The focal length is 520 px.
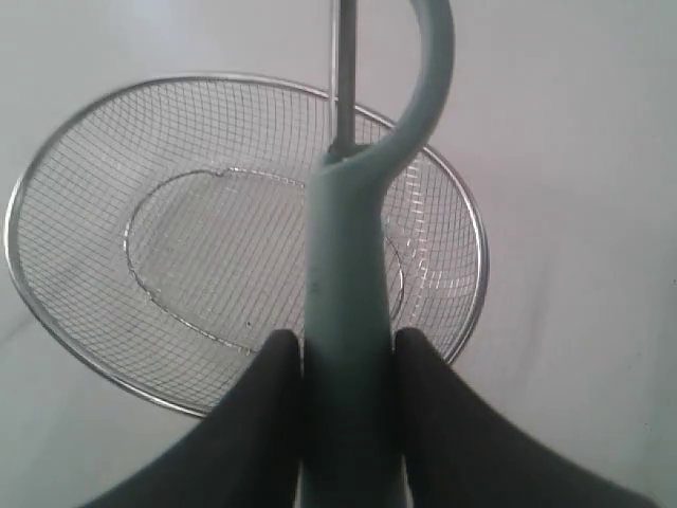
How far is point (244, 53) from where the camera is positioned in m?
0.456

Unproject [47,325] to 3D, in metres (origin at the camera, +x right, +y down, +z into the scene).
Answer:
(-0.168, 0.054, 0.304)

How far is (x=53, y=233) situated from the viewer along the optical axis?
373 millimetres

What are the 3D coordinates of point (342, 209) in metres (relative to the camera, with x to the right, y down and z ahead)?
(0.001, -0.005, 0.110)

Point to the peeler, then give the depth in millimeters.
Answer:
[354,266], 107 millimeters

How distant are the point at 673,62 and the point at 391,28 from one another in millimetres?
216

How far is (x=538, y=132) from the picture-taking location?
382 millimetres

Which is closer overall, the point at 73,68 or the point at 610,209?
the point at 610,209

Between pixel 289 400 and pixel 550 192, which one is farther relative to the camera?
pixel 550 192

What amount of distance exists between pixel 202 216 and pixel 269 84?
4.35 inches

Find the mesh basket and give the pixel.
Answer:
[65,159]

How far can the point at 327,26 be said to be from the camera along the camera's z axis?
0.454 m

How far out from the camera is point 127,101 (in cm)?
39.6

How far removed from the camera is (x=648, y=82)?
387mm

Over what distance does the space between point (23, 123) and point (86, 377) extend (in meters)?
0.242

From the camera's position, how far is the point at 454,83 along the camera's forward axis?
0.412m

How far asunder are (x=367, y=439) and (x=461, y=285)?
0.717 feet

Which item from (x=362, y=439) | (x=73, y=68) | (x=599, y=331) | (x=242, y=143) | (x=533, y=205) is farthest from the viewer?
(x=73, y=68)

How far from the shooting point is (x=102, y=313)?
0.369 metres
